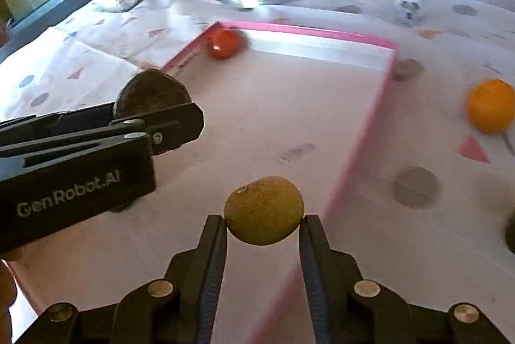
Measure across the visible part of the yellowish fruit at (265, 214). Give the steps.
Physical span ~ 2.3 cm
Edge pixels: (252, 182), (277, 241)
Apparent span = sqrt((277 - 252)**2 + (241 - 182)**2) = 64 px
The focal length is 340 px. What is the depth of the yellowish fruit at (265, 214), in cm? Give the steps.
Depth = focal length * physical span / apparent span = 340 * 2.3 / 64 = 12.2 cm
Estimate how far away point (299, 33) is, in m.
0.293
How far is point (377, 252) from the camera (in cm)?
17.0
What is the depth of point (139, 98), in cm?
17.4
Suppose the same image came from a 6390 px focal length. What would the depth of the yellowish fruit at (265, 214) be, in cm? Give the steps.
Depth = focal length * physical span / apparent span = 6390 * 2.3 / 64 = 229.6 cm
